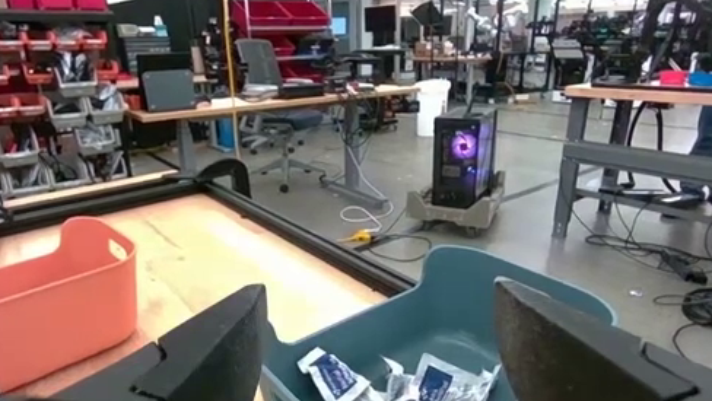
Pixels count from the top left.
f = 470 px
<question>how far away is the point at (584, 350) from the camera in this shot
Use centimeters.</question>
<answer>Roughly 7.3 centimeters from the viewpoint.</answer>
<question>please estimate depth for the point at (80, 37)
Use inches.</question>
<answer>About 82.8 inches.</answer>
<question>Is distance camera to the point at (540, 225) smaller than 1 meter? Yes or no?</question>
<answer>no</answer>
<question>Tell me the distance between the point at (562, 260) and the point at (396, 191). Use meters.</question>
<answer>Roughly 1.408 meters.</answer>
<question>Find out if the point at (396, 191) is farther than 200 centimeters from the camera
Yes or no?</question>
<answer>yes</answer>
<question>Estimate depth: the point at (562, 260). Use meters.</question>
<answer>Roughly 2.494 meters from the viewpoint.</answer>
